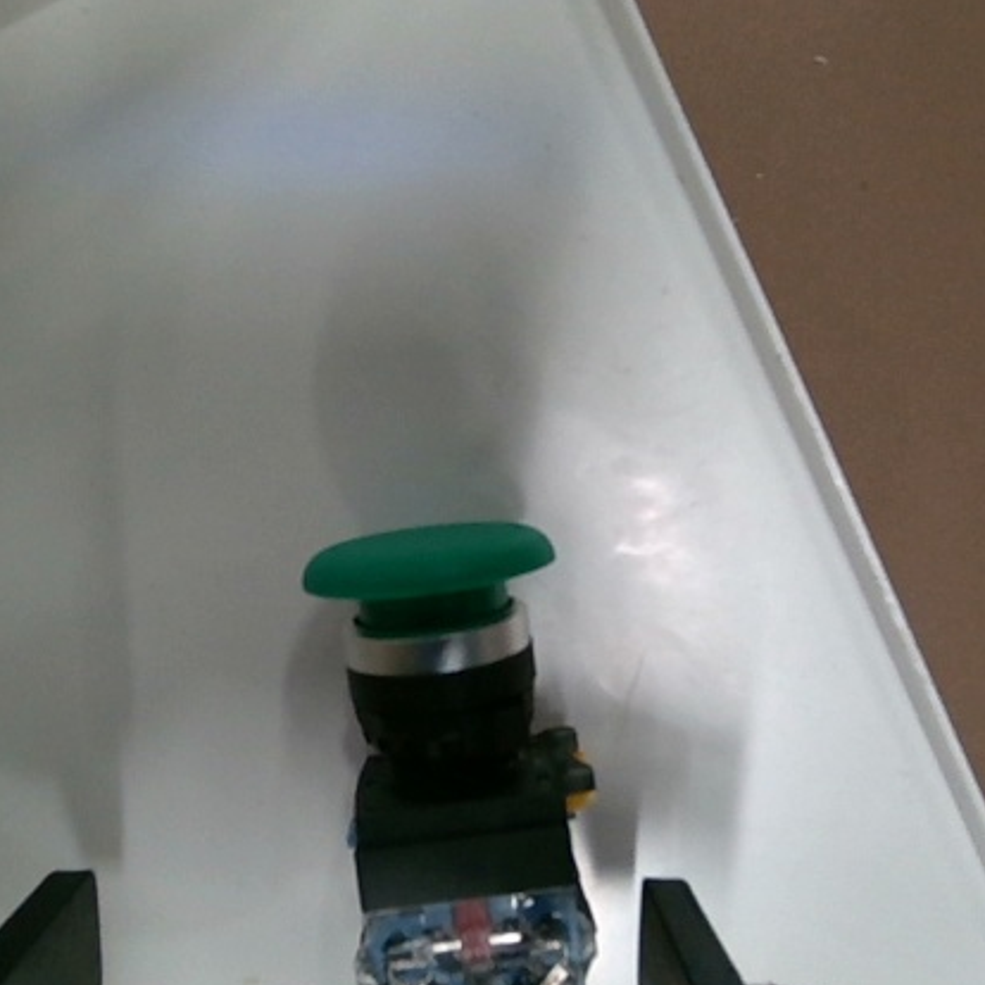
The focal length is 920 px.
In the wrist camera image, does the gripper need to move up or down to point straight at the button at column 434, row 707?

up

